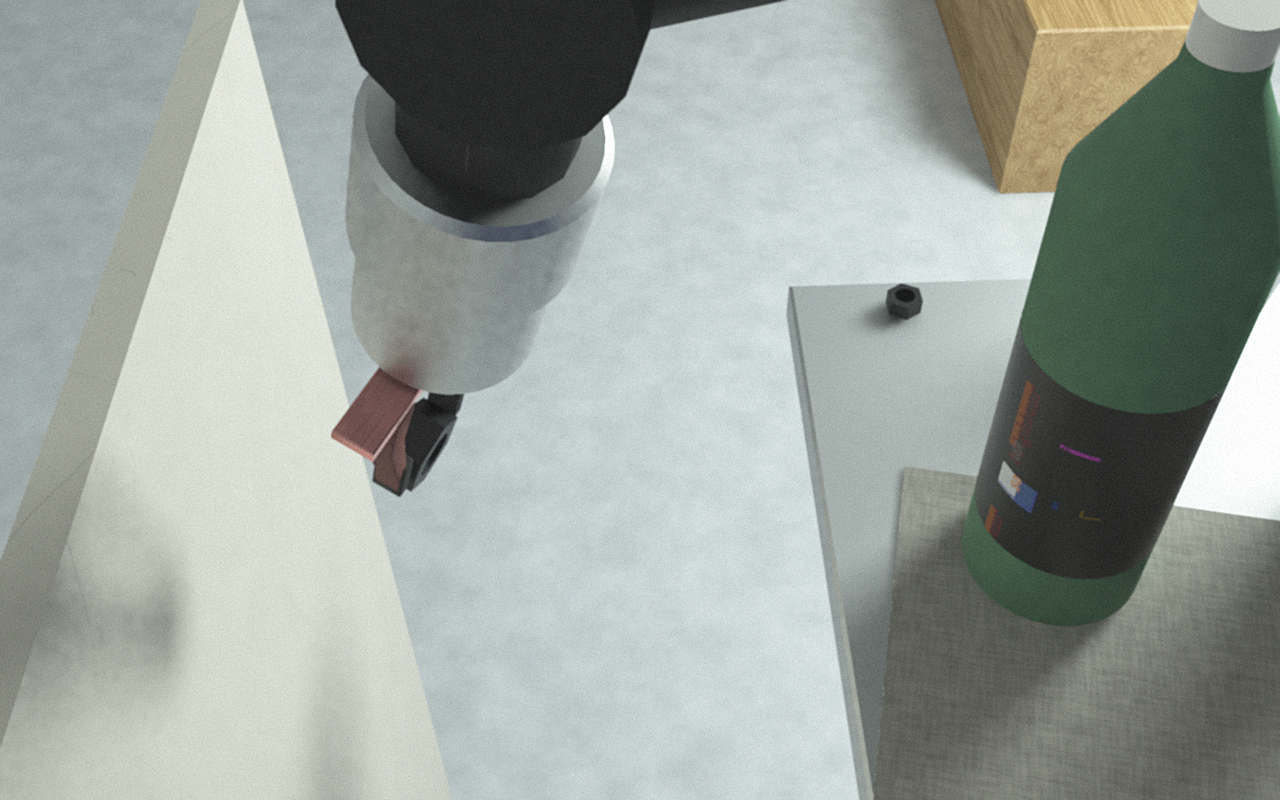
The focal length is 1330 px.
The distance between the lens and the bottle seen at (1132, 325) is 19.8 inches.
The camera depth at the nut seen at (907, 296) is 31.6 inches.
Measured point to point, the bottle seen at (1132, 325) and the spot at (177, 668) are 15.9 inches apart.
Measured from the camera, the spot at (1005, 428) is 23.4 inches away.
When the spot at (610, 392) and the spot at (294, 753) are compared by distance to the camera, the closer is the spot at (294, 753).
The camera is separated from the spot at (900, 245) by 86.4 inches.
The camera sees the spot at (177, 668) at a depth of 21.6 inches.
The spot at (987, 240) lies at roughly 86.6 inches from the camera.
